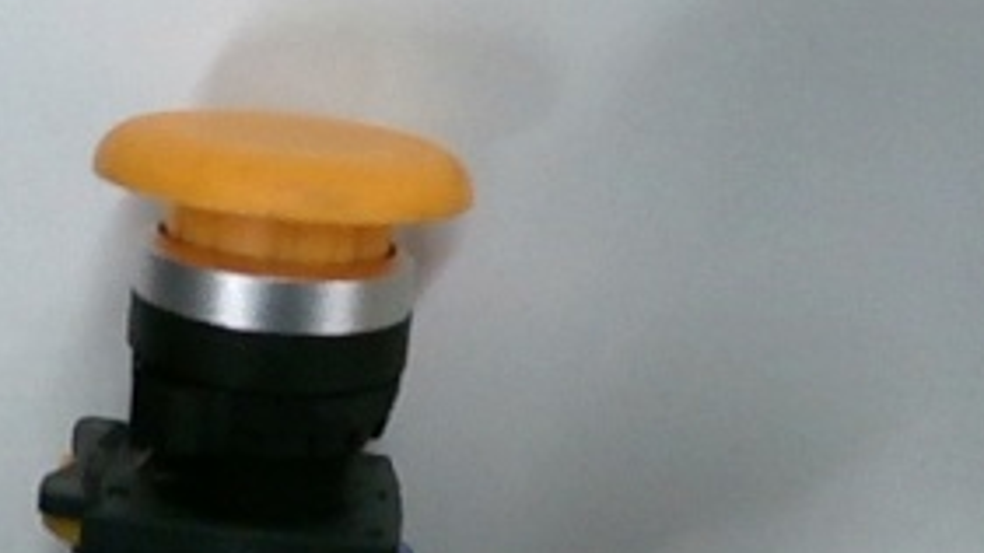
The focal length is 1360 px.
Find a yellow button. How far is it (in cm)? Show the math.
Location: (274, 190)
Edges: (101, 173), (459, 213)
Apparent span = sqrt((459 - 101)^2 + (213 - 173)^2) = 360 px
Real span: about 3.6 cm
Depth = focal length * real span / apparent span = 1360 * 3.6 / 360 = 13.6 cm
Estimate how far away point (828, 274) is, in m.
0.160
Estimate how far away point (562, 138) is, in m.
0.159
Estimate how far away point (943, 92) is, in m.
0.156
